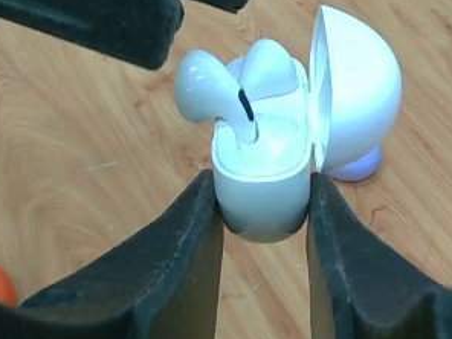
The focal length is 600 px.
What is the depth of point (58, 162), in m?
0.424
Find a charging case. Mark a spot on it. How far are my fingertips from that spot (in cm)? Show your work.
Where the fingertips would meet: at (266, 187), depth ≈ 14.9 cm
Charging case: at (338, 112), depth ≈ 11.3 cm
Ahead = object depth - fingertip depth = 11.3 - 14.9 = -3.6 cm
Right of the fingertips ≈ 1.5 cm
Down from the fingertips ≈ -1.9 cm
Straight-line distance = √(ahead² + right² + down²) = √((-3.6)² + 1.5² + (-1.9)²) = 4.3 cm
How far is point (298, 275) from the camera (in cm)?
38.1
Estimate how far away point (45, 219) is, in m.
0.390
